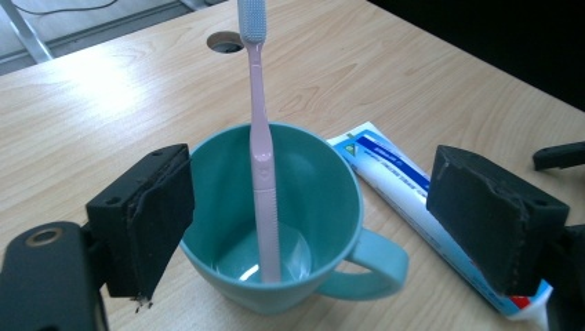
what is distance between the pink toothbrush seen at (261,152) and the teal cup seen at (276,298)
Reply in plain English.
Around 6.8 centimetres, point to point.

The surface at (289,162) is how far from the camera? Reply in plain English.
Close to 17.9 centimetres.

Range to the teal cup seen at (276,298)? Reply in plain English.
About 12.3 centimetres.

distance from camera to the pink toothbrush seen at (261,152)? Reply in plain English.
15.0 centimetres, roughly.

